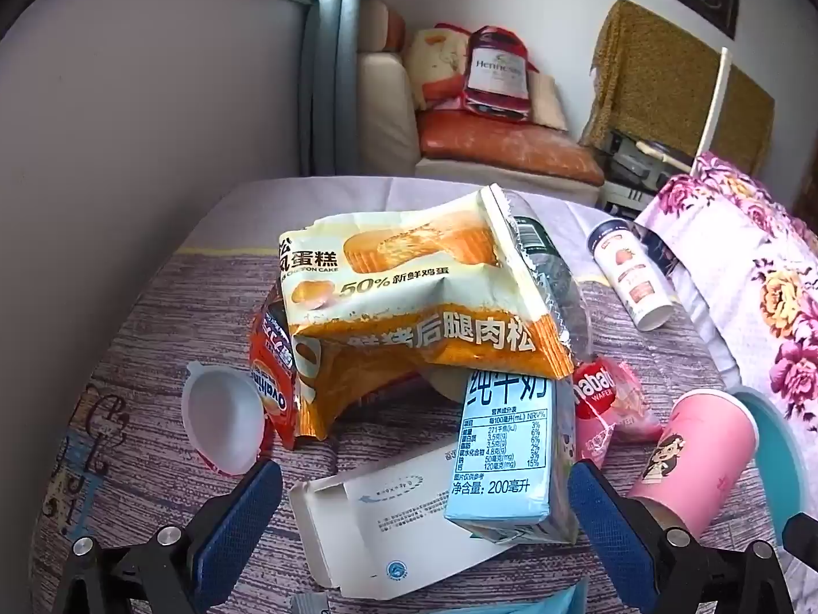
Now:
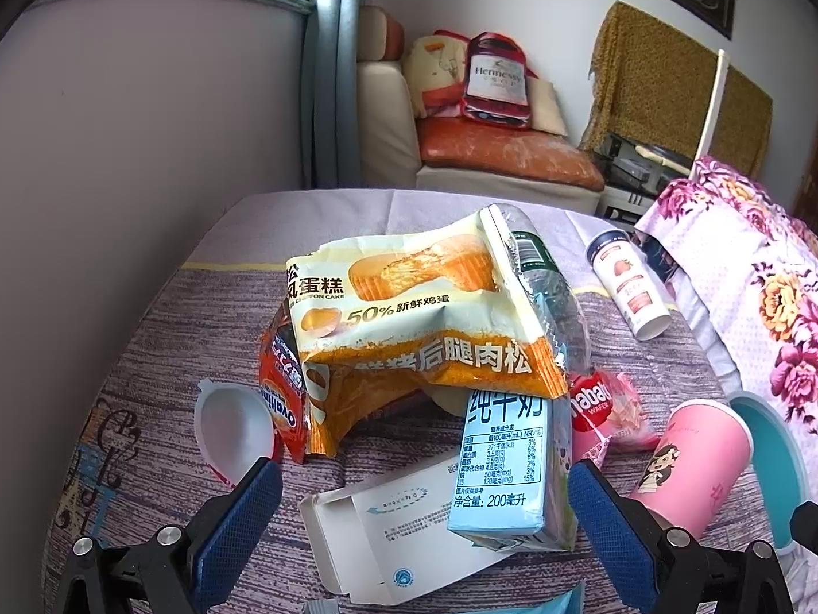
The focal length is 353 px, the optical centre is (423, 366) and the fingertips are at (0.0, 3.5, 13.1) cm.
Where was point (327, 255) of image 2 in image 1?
[321, 229]
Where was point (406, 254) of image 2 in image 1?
[403, 230]
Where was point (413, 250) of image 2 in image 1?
[411, 226]
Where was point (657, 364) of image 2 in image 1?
[659, 355]
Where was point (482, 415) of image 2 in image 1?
[482, 397]
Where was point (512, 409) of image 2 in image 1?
[514, 391]
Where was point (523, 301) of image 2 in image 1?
[525, 278]
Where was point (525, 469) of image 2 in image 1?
[529, 453]
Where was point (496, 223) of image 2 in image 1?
[497, 200]
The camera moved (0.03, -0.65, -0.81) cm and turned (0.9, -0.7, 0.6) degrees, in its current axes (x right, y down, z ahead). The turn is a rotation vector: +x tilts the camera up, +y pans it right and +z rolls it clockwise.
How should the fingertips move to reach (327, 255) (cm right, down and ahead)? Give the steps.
In image 1: (321, 229)
Lens distortion: too large to triangulate
Estimated depth ≈ 15.3 cm
Right of the camera ≈ -4.4 cm
Down from the camera ≈ -5.1 cm
From the fingertips = (right, down, depth) − fingertips = (-4.4, -5.1, 15.3) − (0.0, 3.5, 13.1) = (-4.4, -8.6, 2.2) cm
Between the fingers? no
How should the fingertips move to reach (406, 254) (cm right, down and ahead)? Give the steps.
In image 1: (403, 230)
Lens distortion: too large to triangulate
Estimated depth ≈ 16.0 cm
Right of the camera = (x − centre x) × depth / focal length = (406 − 423) × 16.0 / 353 = -0.8 cm
Down from the camera = (y − centre y) × depth / focal length = (254 − 366) × 16.0 / 353 = -5.1 cm
From the fingertips = (right, down, depth) − fingertips = (-0.8, -5.1, 16.0) − (0.0, 3.5, 13.1) = (-0.8, -8.6, 2.9) cm
Between the fingers? no
